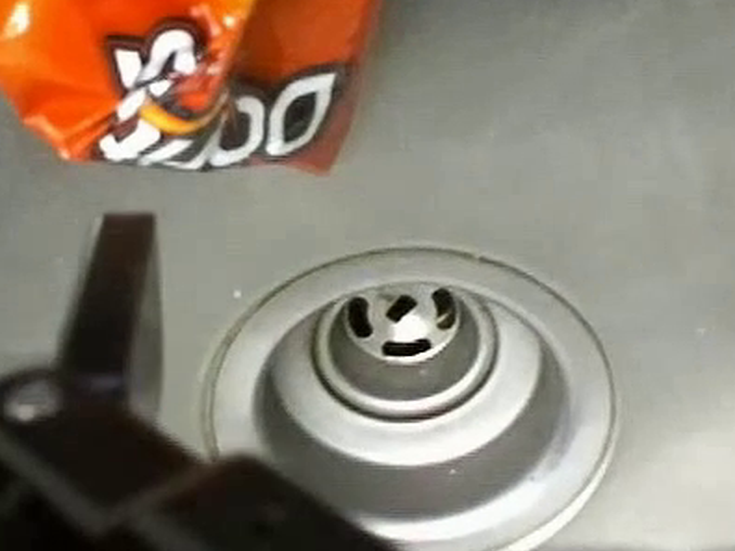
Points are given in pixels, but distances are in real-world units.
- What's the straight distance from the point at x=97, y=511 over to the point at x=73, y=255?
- 10.4in
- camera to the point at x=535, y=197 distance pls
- 13.8in
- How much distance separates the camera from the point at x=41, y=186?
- 13.4in
